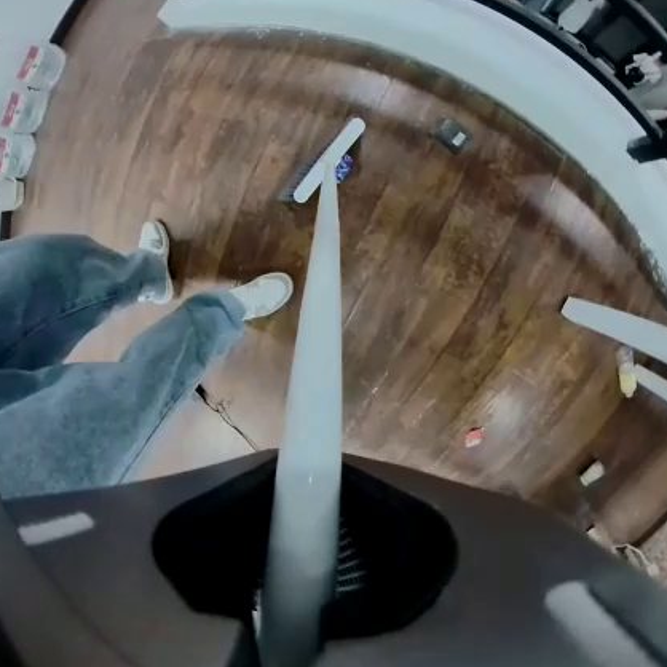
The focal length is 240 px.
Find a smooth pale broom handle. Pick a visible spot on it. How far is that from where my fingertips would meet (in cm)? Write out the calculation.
Where the fingertips would meet: at (301, 443), depth ≈ 10.7 cm
Smooth pale broom handle: at (308, 482), depth ≈ 7.9 cm
Forward = object depth - fingertip depth = 7.9 - 10.7 = -2.8 cm
Right of the fingertips ≈ 0.4 cm
Down from the fingertips ≈ 0.2 cm
Total distance = √(forward² + right² + down²) = √((-2.8)² + 0.4² + 0.2²) = 2.8 cm
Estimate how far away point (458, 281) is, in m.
0.551
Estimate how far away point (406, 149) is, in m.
0.482
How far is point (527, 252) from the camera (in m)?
0.488
